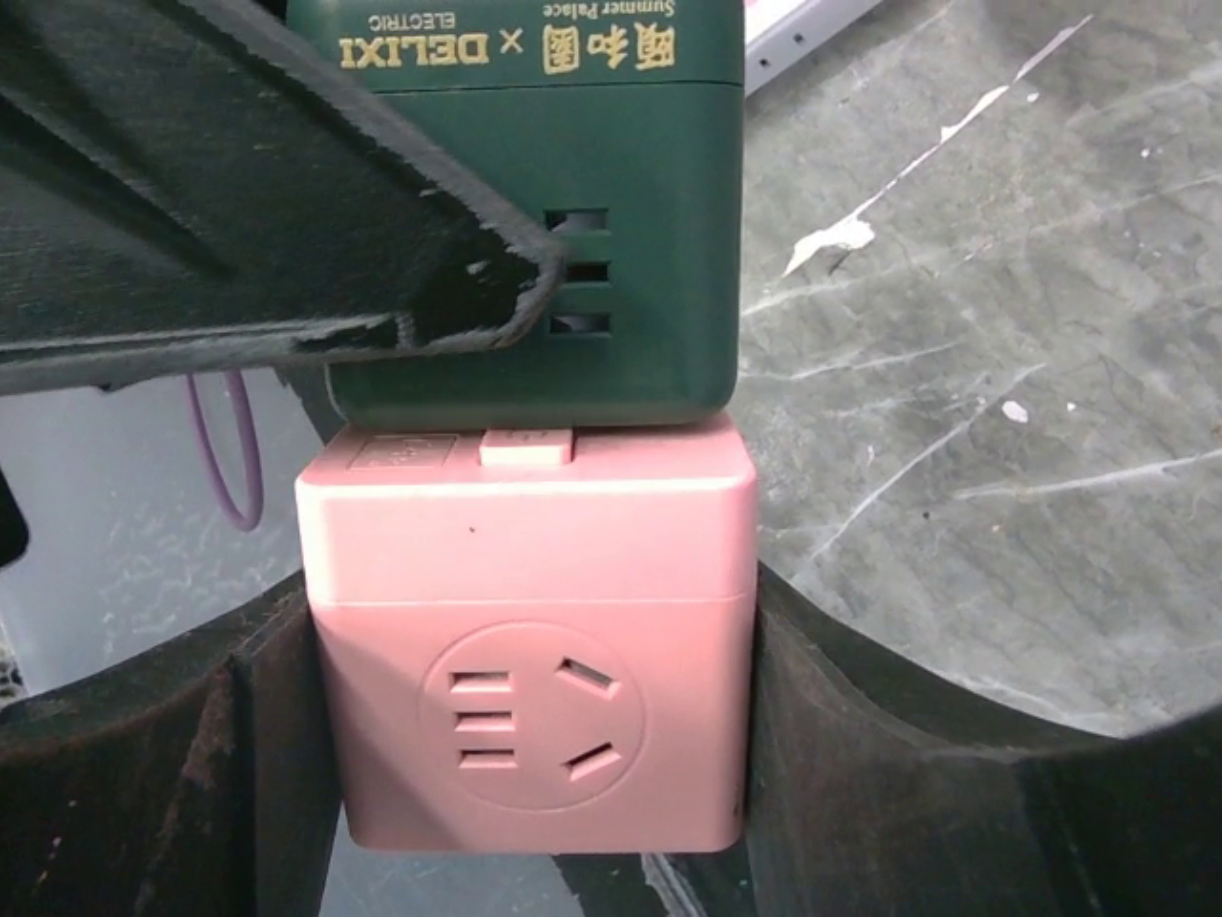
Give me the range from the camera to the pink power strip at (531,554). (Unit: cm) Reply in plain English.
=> The estimated depth of the pink power strip at (531,554) from the camera is 10.3 cm.
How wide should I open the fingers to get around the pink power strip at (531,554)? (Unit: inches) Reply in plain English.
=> From the image, the width of the pink power strip at (531,554) is estimated at 2.2 in.
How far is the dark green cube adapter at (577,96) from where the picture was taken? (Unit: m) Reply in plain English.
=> The depth of the dark green cube adapter at (577,96) is 0.096 m.
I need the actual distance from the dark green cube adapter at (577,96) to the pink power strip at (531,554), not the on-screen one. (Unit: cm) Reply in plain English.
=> A straight line from the dark green cube adapter at (577,96) to the pink power strip at (531,554) would be 5.5 cm long.
